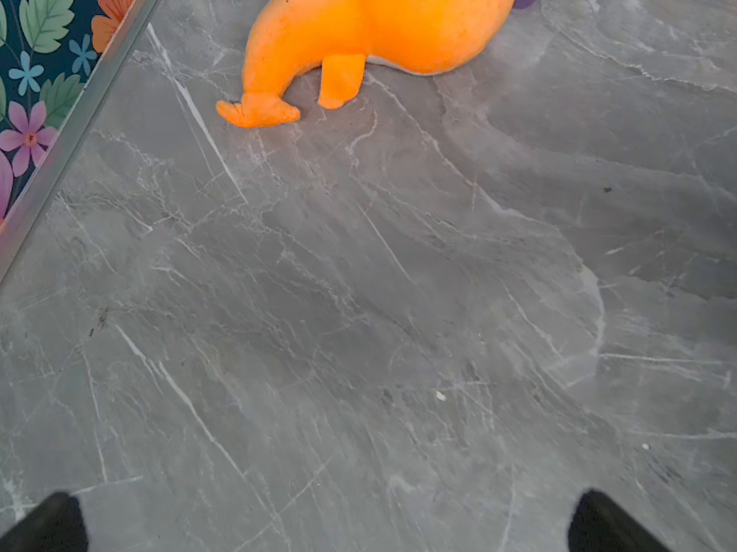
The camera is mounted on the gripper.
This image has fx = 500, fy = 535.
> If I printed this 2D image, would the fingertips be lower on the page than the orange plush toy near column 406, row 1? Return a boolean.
True.
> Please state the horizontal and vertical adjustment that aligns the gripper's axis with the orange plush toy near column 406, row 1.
You'd move 4.6 centimetres to the right and 6.6 centimetres up.
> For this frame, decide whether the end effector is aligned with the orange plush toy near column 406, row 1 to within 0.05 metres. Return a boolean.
False
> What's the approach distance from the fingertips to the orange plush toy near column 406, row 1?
Roughly 29.2 centimetres ahead of the tips.
